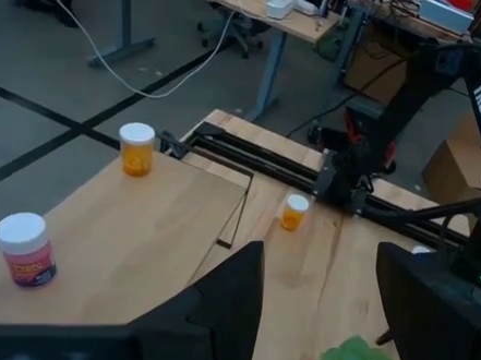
(1) Could you tell me how far to the left or right the pinkish medicine bottle located at (21, 228) is from the fingers? [centimeters] Round it.
Solution: Left by 26 cm.
(2) how far do the fingers have to go forward to get to the pinkish medicine bottle located at (21, 228)
[centimeters] Round it.
Solution: 20 cm.
